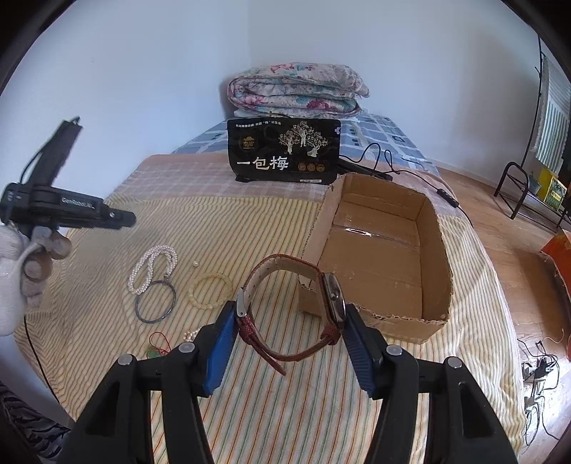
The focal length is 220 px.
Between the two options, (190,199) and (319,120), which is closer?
(319,120)

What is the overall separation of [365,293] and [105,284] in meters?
0.402

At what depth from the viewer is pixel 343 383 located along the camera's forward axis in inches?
7.47

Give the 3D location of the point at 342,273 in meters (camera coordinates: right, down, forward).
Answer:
(0.071, 0.032, 0.281)

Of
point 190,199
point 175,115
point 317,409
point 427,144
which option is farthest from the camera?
point 427,144

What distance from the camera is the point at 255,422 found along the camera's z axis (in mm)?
163

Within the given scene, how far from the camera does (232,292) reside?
0.271 metres

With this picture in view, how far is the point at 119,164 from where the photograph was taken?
0.494 metres

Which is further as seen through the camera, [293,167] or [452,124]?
[452,124]

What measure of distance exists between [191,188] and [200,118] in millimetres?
645

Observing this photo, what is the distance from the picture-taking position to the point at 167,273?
0.291 metres

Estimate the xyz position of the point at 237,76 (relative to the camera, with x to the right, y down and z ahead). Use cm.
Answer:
(-26.1, -89.2, 85.8)

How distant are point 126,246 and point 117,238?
0.047 metres

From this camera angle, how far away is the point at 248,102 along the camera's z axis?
0.968 meters

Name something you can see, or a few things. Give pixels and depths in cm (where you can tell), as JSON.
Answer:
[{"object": "cream bead bracelet", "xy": [211, 291]}, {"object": "open cardboard box", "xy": [378, 257], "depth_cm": 30.2}, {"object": "folded quilt", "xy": [296, 91], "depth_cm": 91.9}, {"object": "black printed bag", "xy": [284, 154], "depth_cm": 42.5}, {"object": "necklace", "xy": [152, 268]}, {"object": "brown leather watch", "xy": [296, 307]}]

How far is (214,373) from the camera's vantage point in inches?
2.71

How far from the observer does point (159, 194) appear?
448 millimetres

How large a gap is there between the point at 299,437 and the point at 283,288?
179mm
